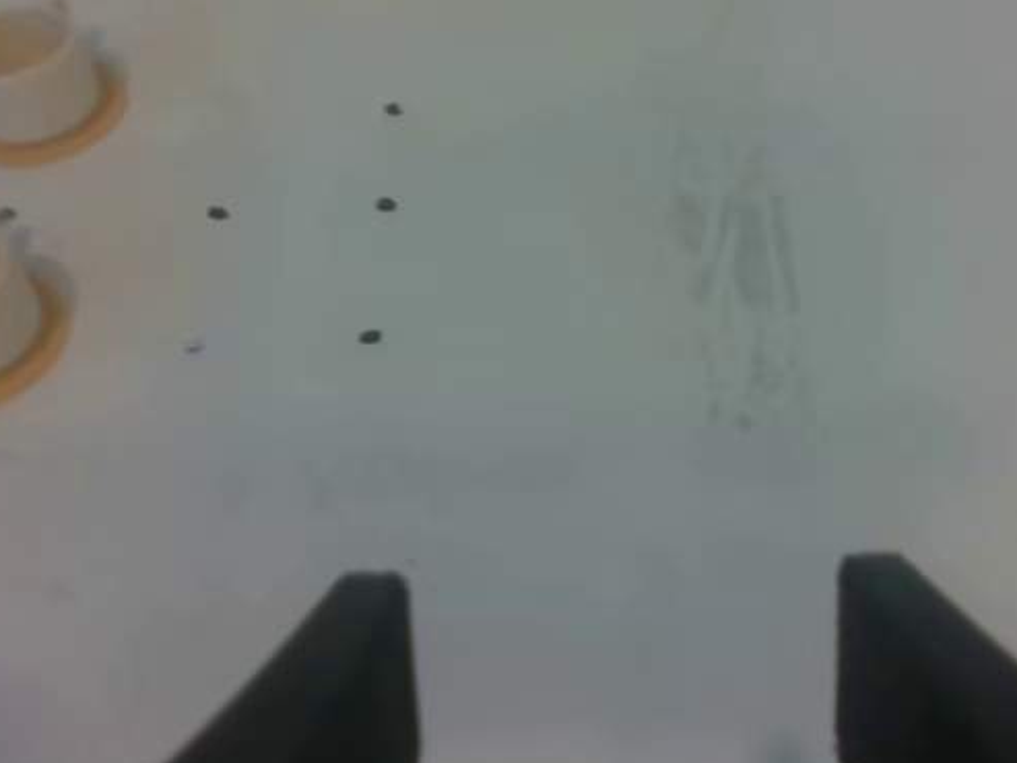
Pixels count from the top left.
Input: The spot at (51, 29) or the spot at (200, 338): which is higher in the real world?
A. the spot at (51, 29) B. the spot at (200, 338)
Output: A
